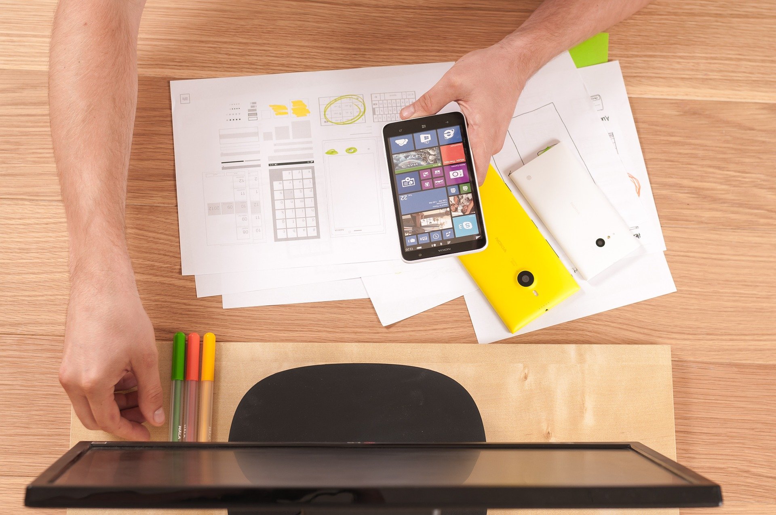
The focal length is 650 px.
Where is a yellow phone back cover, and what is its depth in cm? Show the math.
Location: (516, 259)
Edges: (488, 169), (534, 318)
Apparent size = √((534 − 488)² + (318 − 169)²) = 156 px
Physical size ≈ 17.8 cm
Distance from the camera = focal length × physical size ÷ apparent size = 650 × 17.8 ÷ 156 = 74.2 cm
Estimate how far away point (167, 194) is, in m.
0.745
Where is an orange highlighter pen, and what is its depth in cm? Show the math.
Location: (206, 387)
Edges: (204, 440), (209, 333)
Apparent size = √((209 − 204)² + (440 − 333)²) = 107 px
Physical size ≈ 11.5 cm
Distance from the camera = focal length × physical size ÷ apparent size = 650 × 11.5 ÷ 107 = 69.9 cm
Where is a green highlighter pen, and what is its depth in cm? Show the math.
Location: (177, 386)
Edges: (174, 440), (179, 333)
Apparent size = √((179 − 174)² + (440 − 333)²) = 107 px
Physical size ≈ 11.5 cm
Distance from the camera = focal length × physical size ÷ apparent size = 650 × 11.5 ÷ 107 = 69.9 cm
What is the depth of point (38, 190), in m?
0.735
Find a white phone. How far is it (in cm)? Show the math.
Location: (574, 211)
Edges: (534, 158), (614, 262)
Apparent size = √((614 − 534)² + (262 − 158)²) = 131 px
Physical size ≈ 15.3 cm
Distance from the camera = focal length × physical size ÷ apparent size = 650 × 15.3 ÷ 131 = 75.9 cm
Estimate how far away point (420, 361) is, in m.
0.709
